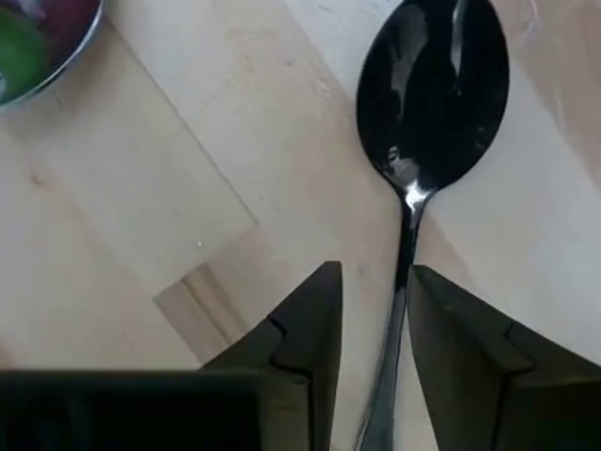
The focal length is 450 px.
1. I need the approach-axis distance from the fingertips to the black spoon at <434, 82>. [centimeters] Round it.
About 2 cm.
2. How much should the hand move in the plane normal to the approach direction to point right at the black spoon at <434, 82>, in centimeters? Round it.
Right by 1 cm, up by 5 cm.
3. How far apart are the jaw tips and the thin metal handle at <384, 398>, in centimeters? Round it.
About 5 cm.
